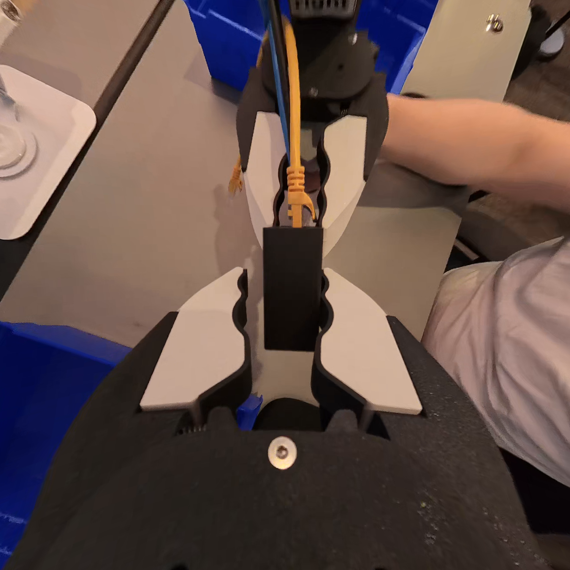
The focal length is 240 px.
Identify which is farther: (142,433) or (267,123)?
(267,123)

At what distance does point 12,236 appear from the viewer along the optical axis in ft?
1.063

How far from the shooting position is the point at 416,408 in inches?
2.44

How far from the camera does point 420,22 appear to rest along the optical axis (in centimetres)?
36.2

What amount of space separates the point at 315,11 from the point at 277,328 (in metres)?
0.188

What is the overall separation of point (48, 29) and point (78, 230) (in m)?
0.314

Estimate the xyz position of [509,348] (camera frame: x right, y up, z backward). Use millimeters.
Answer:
(319, -91, -340)

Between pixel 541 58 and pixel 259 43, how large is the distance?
2.029 meters

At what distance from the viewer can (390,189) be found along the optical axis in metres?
0.397

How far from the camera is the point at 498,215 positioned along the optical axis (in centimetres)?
123.7

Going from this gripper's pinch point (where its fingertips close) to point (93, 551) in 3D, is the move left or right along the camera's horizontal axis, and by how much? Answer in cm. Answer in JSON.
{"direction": "left", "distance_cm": 2.9}

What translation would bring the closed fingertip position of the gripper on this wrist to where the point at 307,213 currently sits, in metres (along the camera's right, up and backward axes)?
(0.017, 0.042, -0.023)

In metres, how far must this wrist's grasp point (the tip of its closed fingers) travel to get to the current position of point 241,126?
0.099

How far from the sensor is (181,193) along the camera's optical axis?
1.178 ft

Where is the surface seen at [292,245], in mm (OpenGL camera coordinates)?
(3, 17, -100)

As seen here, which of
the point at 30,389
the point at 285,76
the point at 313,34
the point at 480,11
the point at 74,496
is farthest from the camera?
the point at 480,11

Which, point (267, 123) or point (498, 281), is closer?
point (267, 123)

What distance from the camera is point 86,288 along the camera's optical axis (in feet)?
1.091

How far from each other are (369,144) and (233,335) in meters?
0.141

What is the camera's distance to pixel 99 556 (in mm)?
37

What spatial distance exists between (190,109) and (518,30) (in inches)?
24.94

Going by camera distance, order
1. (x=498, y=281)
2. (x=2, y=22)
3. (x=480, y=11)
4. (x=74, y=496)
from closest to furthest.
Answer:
(x=74, y=496) → (x=2, y=22) → (x=498, y=281) → (x=480, y=11)

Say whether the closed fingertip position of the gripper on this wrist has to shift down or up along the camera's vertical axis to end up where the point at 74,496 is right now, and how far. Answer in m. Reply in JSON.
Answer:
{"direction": "down", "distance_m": 0.048}

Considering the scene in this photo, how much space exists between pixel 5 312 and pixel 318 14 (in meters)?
0.474

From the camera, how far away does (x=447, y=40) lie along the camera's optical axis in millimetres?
436

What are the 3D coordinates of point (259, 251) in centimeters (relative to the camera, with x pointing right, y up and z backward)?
(-4.0, 5.1, -36.4)

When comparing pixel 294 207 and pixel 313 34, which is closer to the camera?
pixel 294 207
